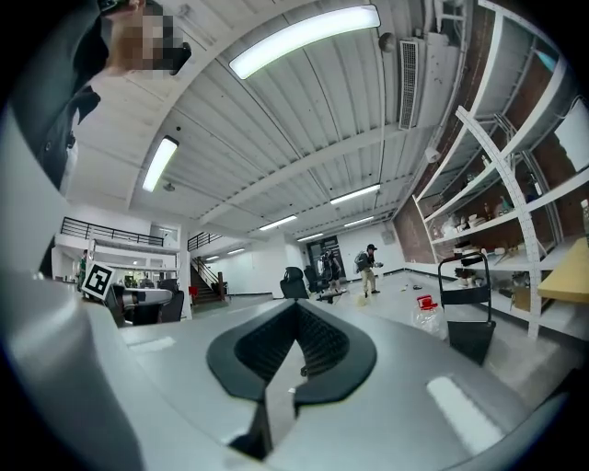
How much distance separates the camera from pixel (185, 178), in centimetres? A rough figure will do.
199 centimetres
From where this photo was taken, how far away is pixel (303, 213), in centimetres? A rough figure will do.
443 centimetres
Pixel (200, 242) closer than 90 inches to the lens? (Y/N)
N
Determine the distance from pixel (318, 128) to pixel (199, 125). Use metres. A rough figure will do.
1.58 metres
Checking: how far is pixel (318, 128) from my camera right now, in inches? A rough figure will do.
66 inches
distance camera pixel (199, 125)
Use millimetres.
1237 millimetres
